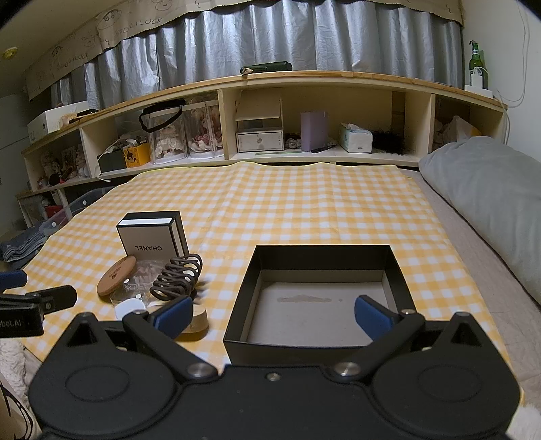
Does the spot at pixel <232, 246> lie farther from the camera than the spot at pixel <345, 94>?
Options: No | Yes
Answer: No
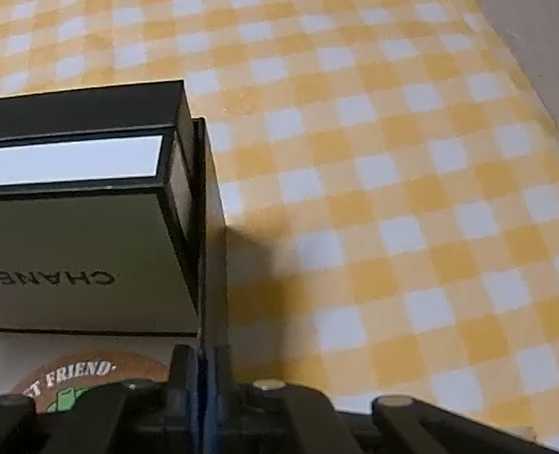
Does the spot at pixel <513, 105> lie farther from the camera than the spot at pixel <521, 351>?
Options: No | Yes
Answer: Yes
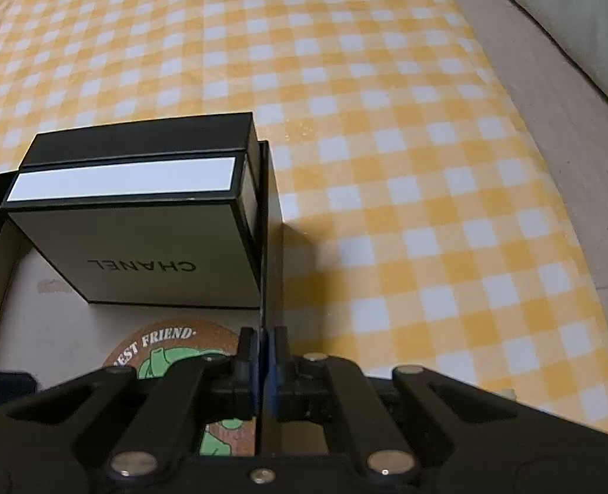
Does the spot at pixel <63, 4> lie farther from the camera than the spot at pixel <410, 389>?
Options: No | Yes
Answer: Yes
